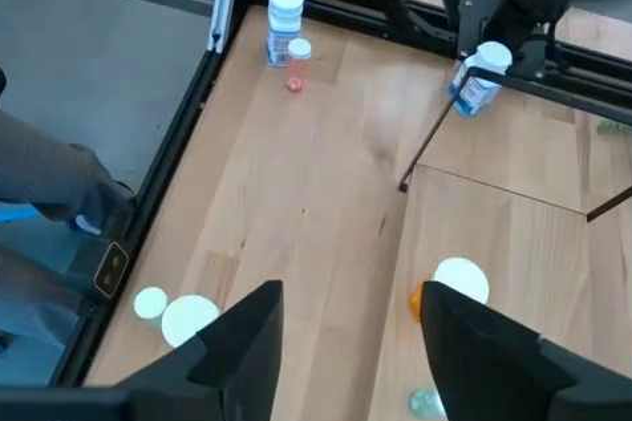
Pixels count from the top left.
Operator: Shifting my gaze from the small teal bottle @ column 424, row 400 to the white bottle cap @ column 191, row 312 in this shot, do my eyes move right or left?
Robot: Left
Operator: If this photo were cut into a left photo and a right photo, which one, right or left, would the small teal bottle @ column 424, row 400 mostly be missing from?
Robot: Left
